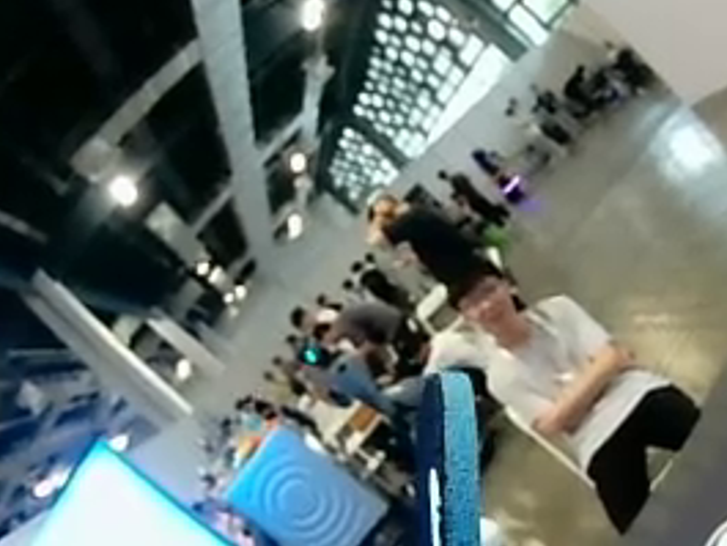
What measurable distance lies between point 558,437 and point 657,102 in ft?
19.781

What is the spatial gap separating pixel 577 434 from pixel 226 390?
5.921 metres

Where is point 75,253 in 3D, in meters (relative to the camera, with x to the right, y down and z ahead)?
(-3.522, -0.377, 6.457)

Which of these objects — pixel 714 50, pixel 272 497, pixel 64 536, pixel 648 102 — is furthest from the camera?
pixel 648 102

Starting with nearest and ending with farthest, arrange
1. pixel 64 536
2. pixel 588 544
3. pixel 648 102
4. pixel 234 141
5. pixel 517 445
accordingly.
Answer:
pixel 64 536, pixel 588 544, pixel 517 445, pixel 648 102, pixel 234 141

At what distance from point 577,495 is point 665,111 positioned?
17.260 feet

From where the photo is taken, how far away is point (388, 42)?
789.2cm

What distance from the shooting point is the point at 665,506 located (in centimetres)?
93.6

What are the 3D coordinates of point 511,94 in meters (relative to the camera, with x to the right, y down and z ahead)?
(1.871, -2.447, 7.339)

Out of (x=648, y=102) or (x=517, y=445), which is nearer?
(x=517, y=445)

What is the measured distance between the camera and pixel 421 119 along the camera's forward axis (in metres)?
7.910

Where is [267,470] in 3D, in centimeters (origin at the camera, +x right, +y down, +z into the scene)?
(-58.8, 112.4, 321.3)

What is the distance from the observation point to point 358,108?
794.2 cm

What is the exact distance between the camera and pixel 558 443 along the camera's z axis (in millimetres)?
1873

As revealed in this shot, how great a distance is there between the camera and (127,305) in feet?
24.548

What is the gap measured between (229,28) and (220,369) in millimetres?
4140

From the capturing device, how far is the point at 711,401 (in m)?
1.048

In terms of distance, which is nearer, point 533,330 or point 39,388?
point 533,330

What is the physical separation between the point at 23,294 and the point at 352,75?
5.130 m

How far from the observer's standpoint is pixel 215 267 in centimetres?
779.0

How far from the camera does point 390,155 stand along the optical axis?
7.863 metres

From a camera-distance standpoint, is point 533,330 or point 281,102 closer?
point 533,330

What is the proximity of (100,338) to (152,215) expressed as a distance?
1.941 metres
